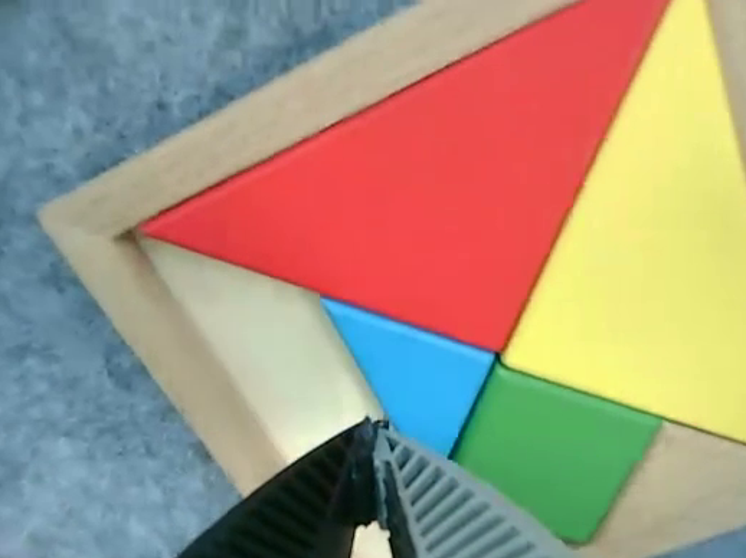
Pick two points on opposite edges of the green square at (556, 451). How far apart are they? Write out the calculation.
Real span ≈ 3.5 cm
Edge pixels: (473, 410), (624, 485)
Span in the image = √((624 - 473)² + (485 - 410)²) = 169 px
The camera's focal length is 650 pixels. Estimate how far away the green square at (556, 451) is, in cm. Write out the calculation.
Distance from the camera = focal length · real span / span in the image = 650 · 3.5 / 169 = 13.5 cm
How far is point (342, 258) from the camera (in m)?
0.114
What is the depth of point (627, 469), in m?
0.131
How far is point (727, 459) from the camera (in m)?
0.130
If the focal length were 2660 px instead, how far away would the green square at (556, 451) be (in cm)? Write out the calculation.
Distance from the camera = focal length · real span / span in the image = 2660 · 3.5 / 169 = 55.1 cm
